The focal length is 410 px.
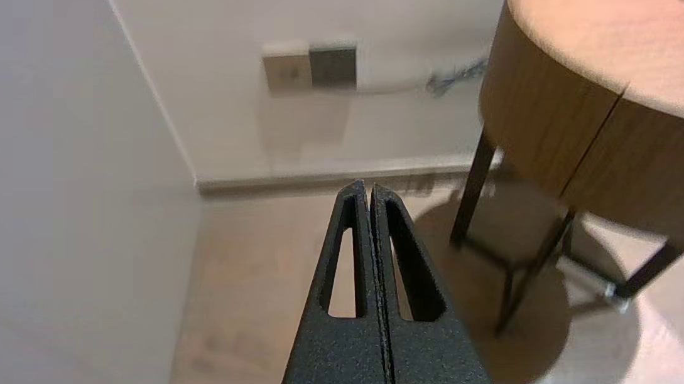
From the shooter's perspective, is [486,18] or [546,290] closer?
[486,18]

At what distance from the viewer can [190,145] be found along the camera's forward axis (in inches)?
36.20

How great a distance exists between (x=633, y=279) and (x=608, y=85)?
1.906 ft

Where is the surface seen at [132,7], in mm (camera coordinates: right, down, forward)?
(-344, -304, 667)

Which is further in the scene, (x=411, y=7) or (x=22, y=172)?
(x=411, y=7)

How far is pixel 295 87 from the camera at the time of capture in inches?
31.98

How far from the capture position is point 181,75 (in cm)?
77.6

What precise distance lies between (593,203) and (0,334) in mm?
627

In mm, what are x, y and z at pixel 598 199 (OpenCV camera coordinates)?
(271, 8, 427)

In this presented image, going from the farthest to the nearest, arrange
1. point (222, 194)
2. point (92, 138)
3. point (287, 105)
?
point (222, 194), point (287, 105), point (92, 138)

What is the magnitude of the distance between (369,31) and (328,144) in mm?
290

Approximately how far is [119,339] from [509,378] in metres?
0.687

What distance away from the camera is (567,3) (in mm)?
468

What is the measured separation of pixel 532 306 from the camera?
838mm

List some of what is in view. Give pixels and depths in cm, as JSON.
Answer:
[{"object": "wall socket", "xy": [309, 68], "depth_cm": 77.7}, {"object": "floor", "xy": [258, 279], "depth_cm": 90.2}]

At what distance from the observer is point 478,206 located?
101.3 cm

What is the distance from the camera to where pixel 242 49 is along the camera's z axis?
0.743 meters

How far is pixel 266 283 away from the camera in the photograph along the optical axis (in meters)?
0.896
